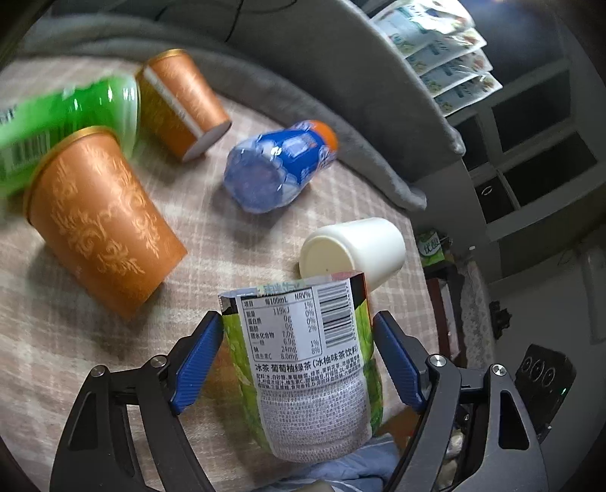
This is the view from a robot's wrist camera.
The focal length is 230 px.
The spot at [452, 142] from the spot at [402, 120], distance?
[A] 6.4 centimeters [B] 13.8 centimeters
B
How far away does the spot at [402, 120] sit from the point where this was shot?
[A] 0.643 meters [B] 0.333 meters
B
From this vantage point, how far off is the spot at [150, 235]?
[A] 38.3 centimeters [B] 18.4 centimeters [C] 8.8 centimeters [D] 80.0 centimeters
C
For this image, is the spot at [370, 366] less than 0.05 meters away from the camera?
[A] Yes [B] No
B
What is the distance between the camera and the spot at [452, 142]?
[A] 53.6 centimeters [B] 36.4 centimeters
B
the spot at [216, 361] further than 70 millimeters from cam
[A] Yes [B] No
A
